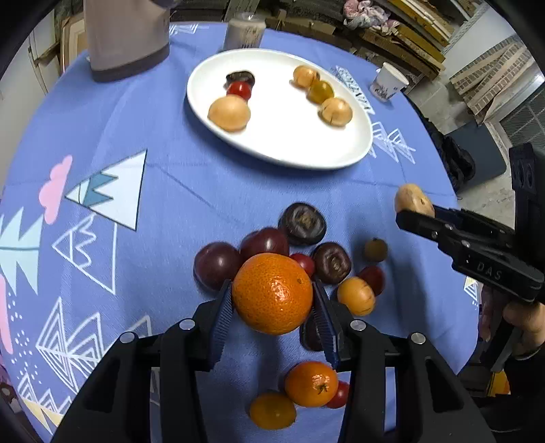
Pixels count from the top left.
narrower than 7 centimeters, the large orange at (271, 295)? (yes/no)
yes
Which one is less deep in the scene, the white oval plate at (284, 131) or the dark wrinkled fruit at (332, 260)?
the dark wrinkled fruit
Looking at this photo, what's the depth of the small red tomato at (239, 88)?
20.5 centimeters
